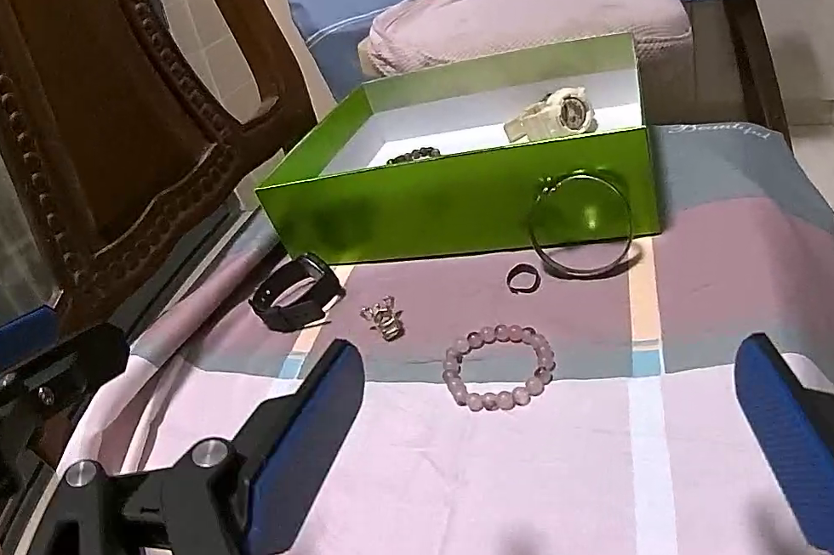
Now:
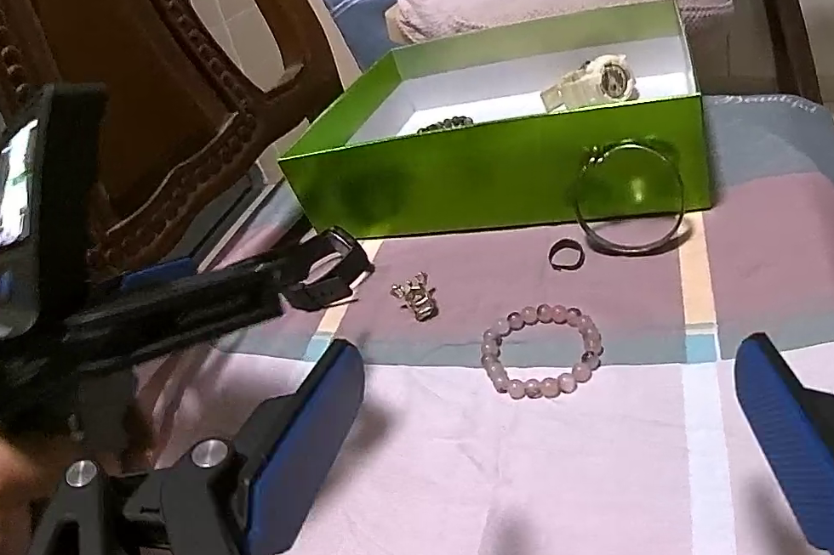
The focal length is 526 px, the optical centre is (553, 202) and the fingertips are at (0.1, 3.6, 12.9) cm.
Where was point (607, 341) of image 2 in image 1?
[559, 358]
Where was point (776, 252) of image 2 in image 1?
[722, 271]
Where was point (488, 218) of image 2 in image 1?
[451, 245]
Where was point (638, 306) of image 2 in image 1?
[589, 325]
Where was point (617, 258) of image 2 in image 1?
[570, 281]
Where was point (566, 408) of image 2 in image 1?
[520, 419]
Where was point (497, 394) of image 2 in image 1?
[457, 407]
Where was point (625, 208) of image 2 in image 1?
[579, 235]
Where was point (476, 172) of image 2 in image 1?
[439, 202]
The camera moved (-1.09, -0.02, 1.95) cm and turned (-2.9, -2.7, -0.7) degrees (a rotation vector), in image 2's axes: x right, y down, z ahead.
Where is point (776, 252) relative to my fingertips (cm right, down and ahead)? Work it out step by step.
In image 1: (722, 271)
Lens distortion: too large to triangulate
Depth by eye ≈ 25.3 cm
Right of the camera ≈ 11.5 cm
Down from the camera ≈ 2.5 cm
Offset = (right, down, depth) - fingertips = (11.5, 2.5, 25.3) - (0.1, 3.6, 12.9) = (11.4, -1.1, 12.4) cm
Between the fingers? no
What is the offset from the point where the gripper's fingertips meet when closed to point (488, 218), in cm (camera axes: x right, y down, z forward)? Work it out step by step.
In image 1: (451, 245)
Lens distortion: too large to triangulate
Depth by eye ≈ 31.9 cm
Right of the camera = (x - centre x) * depth / focal length = (488 - 553) * 31.9 / 526 = -3.9 cm
Down from the camera = (y - centre y) * depth / focal length = (218 - 202) * 31.9 / 526 = 1.0 cm
Offset = (right, down, depth) - fingertips = (-3.9, 1.0, 31.9) - (0.1, 3.6, 12.9) = (-4.0, -2.6, 19.0) cm
Between the fingers? no
